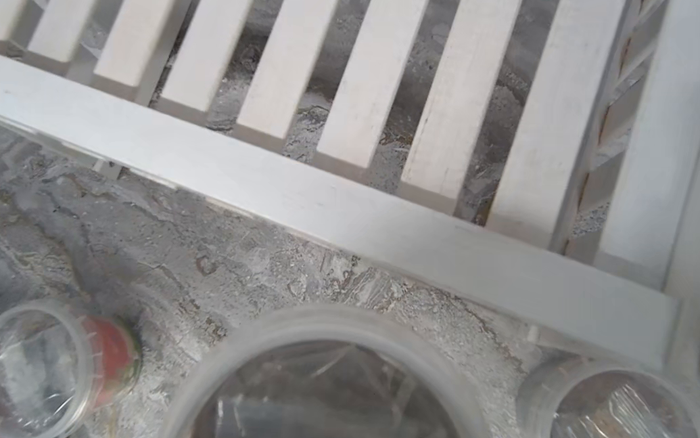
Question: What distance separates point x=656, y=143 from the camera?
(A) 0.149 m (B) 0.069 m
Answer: A

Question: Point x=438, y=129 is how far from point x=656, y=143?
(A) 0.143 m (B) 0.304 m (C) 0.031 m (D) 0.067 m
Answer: D

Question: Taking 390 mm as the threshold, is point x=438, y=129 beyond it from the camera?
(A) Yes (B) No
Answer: B

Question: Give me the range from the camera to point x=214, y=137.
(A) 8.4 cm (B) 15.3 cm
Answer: B

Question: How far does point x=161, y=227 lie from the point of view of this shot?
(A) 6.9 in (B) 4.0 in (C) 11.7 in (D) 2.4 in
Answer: C

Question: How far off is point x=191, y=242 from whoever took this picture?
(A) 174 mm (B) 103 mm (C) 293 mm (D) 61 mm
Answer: C

